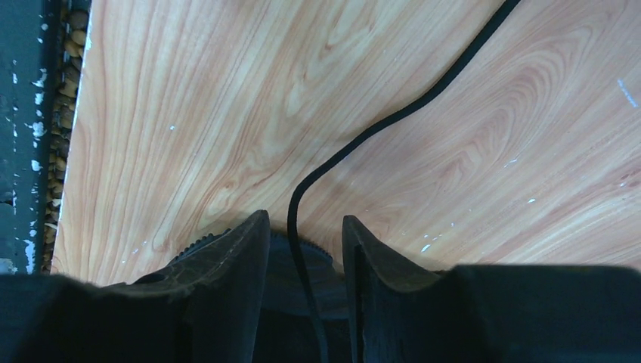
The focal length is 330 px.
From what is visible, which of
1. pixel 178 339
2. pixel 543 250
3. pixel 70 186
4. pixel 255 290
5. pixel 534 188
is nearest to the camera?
pixel 178 339

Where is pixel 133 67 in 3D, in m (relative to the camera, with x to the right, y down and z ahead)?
(-0.074, -0.045, 0.129)

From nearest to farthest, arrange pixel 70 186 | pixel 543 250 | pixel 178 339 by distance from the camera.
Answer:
pixel 178 339, pixel 70 186, pixel 543 250

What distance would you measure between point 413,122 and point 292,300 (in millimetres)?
110

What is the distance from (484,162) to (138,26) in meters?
0.17

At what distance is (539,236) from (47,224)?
312 mm

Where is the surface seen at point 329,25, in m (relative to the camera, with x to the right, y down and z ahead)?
(0.005, -0.058, 0.122)

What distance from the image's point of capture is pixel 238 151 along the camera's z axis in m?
0.16

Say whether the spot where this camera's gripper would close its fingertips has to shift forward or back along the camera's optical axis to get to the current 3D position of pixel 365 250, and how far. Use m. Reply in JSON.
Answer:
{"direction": "back", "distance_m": 0.054}

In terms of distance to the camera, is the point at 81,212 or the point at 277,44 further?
the point at 81,212

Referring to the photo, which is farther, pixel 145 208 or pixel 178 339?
pixel 145 208

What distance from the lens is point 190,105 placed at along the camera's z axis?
141 mm

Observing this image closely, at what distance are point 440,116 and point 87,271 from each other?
243mm

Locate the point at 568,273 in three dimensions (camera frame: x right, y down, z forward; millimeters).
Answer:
(27, 10, 34)

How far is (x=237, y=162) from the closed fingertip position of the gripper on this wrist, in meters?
0.04

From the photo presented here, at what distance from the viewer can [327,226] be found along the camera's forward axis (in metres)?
0.20

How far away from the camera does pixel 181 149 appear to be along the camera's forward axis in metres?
0.16

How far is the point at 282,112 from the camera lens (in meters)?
0.15

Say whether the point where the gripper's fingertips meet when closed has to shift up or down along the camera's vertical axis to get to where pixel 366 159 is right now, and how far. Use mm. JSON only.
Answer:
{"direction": "up", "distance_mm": 28}

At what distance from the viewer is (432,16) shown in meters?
0.12

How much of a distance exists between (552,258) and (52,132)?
32.2cm

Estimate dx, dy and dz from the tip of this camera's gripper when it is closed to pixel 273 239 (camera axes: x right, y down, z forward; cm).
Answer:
(-2.0, 1.7, 4.1)

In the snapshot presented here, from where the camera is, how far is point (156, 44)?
123mm

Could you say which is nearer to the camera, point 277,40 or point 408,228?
point 277,40

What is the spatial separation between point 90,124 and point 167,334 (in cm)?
12.8

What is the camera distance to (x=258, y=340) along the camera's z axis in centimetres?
15.2

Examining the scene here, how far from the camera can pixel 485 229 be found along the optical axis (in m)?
0.21
